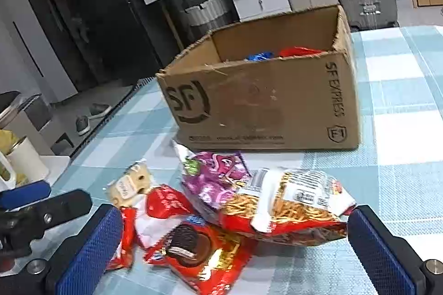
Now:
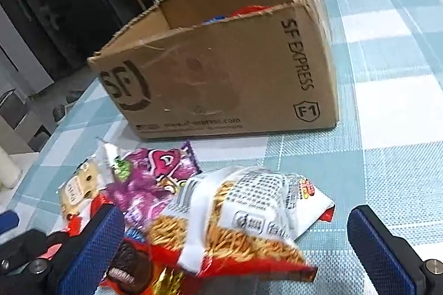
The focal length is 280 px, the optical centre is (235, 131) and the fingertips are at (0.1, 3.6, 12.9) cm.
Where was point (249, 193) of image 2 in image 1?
[303, 179]
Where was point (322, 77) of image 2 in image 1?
[351, 108]
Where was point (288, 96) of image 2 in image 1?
[323, 120]
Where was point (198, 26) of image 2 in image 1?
[261, 60]
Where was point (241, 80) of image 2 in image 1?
[288, 105]
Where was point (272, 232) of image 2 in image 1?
[320, 203]
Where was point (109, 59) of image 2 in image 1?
[178, 77]
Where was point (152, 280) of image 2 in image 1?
[209, 255]
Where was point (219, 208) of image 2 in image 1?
[283, 187]
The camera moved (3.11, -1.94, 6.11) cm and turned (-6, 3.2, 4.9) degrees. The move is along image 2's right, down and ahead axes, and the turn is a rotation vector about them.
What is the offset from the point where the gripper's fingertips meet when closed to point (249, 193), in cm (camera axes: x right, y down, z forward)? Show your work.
In image 1: (303, 179)
Lens distortion: small
Without the rotation = (303, 179) rotated by (6, -3.2, -4.9) degrees = (288, 144)
Shift in y = 144 − 193 = -49 px
Pixels from centre = 144 − 131 = 13 px
Depth = (focal length × move down − pixels from centre × move ahead) / shift = (280 × (-1.94) − 13 × 6.11) / (-49) = (-543.2 − 79.43) / (-49) = -622.63 / (-49) = 12.7 cm
Right of the camera = (x − centre x) × depth / focal length = (249 − 235) × 12.7 / 280 = 0.6 cm
Down from the camera = (y − centre y) × depth / focal length = (193 − 131) × 12.7 / 280 = 2.8 cm
From the fingertips = (right, down, depth) − fingertips = (0.6, 2.8, 12.7) − (0.1, 3.6, 12.9) = (0.5, -0.8, -0.2) cm
If I closed now, would that point be between the fingertips? yes
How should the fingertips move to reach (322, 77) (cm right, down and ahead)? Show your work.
In image 1: (351, 108)
Lens distortion: small
Without the rotation = (351, 108) rotated by (6, -3.2, -4.9) degrees = (331, 70)
Shift in x = 331 − 322 = 9 px, too small to triangulate
Depth ≈ 19.8 cm
Right of the camera ≈ 6.4 cm
Down from the camera ≈ -4.0 cm
From the fingertips = (right, down, depth) − fingertips = (6.4, -4.0, 19.8) − (0.1, 3.6, 12.9) = (6.3, -7.6, 6.9) cm
If I closed now, would that point be between the fingertips? no
